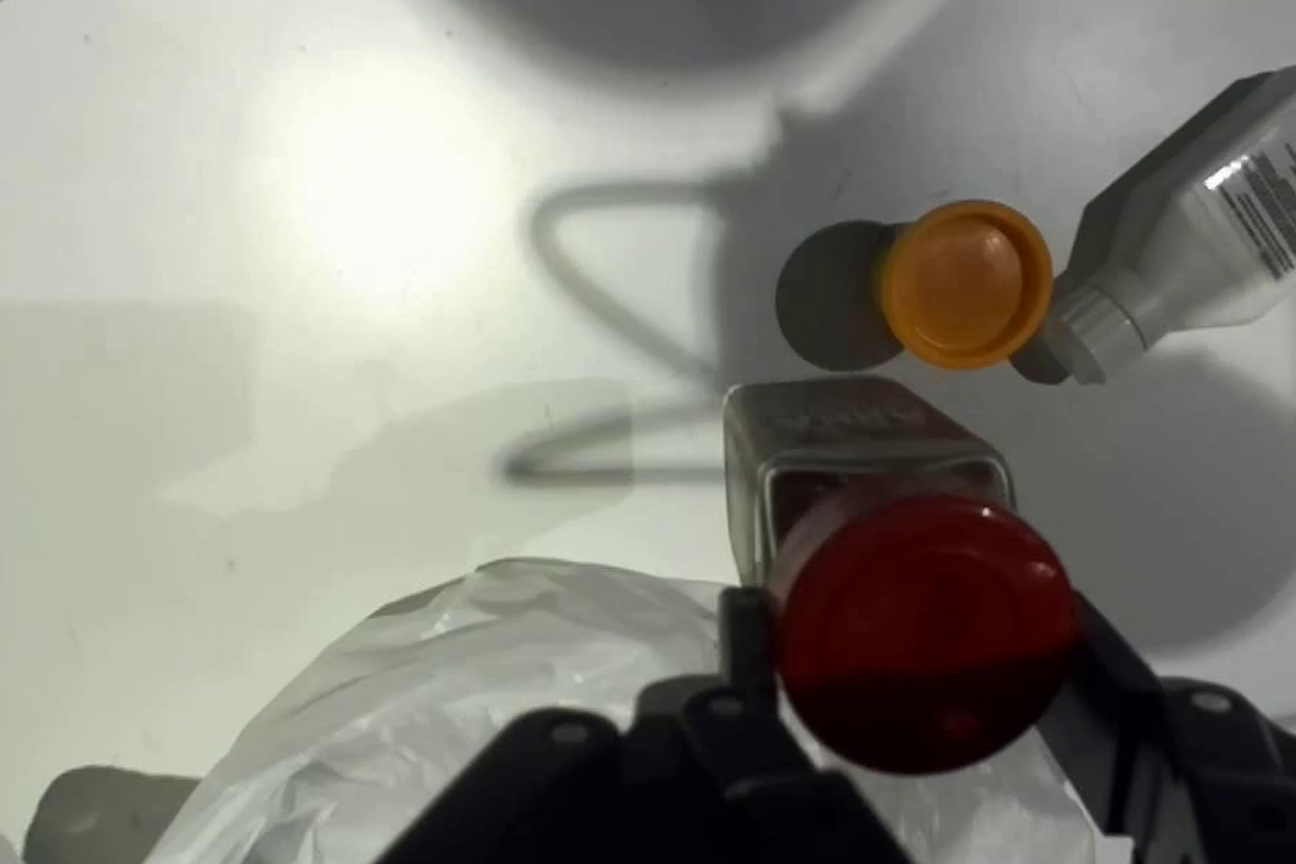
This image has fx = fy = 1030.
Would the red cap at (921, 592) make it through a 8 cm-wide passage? Yes
